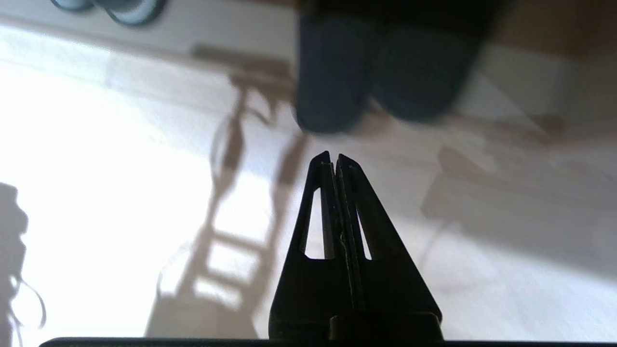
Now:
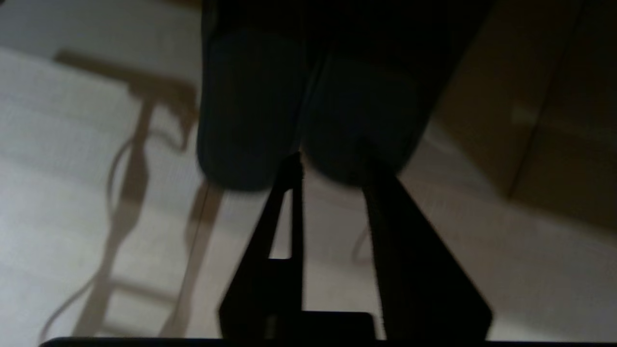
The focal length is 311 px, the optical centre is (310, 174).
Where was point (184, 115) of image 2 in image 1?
[269, 95]
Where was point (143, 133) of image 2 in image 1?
[240, 112]
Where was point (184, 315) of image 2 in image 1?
[271, 263]
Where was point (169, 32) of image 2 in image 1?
[273, 26]
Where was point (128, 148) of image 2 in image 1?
[228, 126]
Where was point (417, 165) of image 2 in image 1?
[468, 110]
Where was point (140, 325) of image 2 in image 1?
[234, 273]
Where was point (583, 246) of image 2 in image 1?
out of view
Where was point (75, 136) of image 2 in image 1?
[189, 119]
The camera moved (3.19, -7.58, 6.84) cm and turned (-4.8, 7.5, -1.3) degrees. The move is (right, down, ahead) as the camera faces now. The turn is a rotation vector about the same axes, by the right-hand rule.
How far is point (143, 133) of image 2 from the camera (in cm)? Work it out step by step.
Match in image 1: (240, 112)
Lens distortion: small
With the camera's turn undone = (240, 112) rotated by (4.8, -7.5, 1.3) degrees = (195, 79)
Disparity in y = 79 - 133 = -54 px
Pixels from centre = 79 - 174 = -95 px
Depth = (focal length * move down - pixels from centre * move ahead) / disparity = (311 * (-7.58) - (-95) * 6.84) / (-54) = (-2357.38 - (-649.8)) / (-54) = -1707.58 / (-54) = 31.6 cm
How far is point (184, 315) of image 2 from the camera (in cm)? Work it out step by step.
Match in image 1: (271, 263)
Lens distortion: small
With the camera's turn undone = (271, 263) rotated by (4.8, -7.5, 1.3) degrees = (228, 236)
Disparity in y = 236 - 315 = -79 px
Pixels from centre = 236 - 174 = 62 px
Depth = (focal length * move down - pixels from centre * move ahead) / disparity = (311 * (-7.58) - 62 * 6.84) / (-79) = (-2357.38 - 424.08) / (-79) = -2781.46 / (-79) = 35.2 cm
